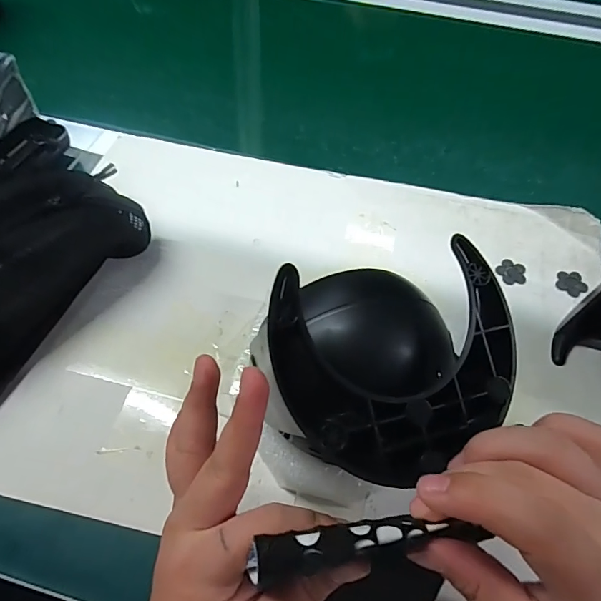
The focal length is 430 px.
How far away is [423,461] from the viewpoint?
18.5 centimetres

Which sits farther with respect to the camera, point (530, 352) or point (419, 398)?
point (530, 352)

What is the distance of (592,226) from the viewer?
15.96 inches

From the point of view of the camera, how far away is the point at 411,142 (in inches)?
19.22

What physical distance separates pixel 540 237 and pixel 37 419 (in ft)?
1.457

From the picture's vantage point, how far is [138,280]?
363mm

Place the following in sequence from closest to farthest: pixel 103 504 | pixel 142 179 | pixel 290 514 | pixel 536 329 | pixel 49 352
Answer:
pixel 290 514
pixel 103 504
pixel 49 352
pixel 536 329
pixel 142 179

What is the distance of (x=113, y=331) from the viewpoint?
0.337 m

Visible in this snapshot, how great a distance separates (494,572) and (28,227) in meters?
0.360

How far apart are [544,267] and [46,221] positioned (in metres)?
0.421

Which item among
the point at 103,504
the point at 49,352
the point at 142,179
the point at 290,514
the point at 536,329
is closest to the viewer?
the point at 290,514

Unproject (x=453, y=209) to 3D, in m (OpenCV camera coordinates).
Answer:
(0.150, -0.089, 0.423)

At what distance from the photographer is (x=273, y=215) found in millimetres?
407

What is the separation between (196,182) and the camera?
0.420 m

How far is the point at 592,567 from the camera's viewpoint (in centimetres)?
13.3

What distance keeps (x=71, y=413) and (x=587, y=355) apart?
390mm

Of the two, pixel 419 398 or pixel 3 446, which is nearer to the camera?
pixel 419 398

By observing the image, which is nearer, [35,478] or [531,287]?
[35,478]

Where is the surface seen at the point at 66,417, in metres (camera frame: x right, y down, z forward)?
(-0.161, 0.081, 0.297)

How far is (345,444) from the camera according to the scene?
18.1 cm

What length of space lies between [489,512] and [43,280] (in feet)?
1.103

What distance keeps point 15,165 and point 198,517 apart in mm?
411

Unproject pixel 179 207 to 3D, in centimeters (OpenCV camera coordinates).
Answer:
(-11.2, -8.6, 39.8)
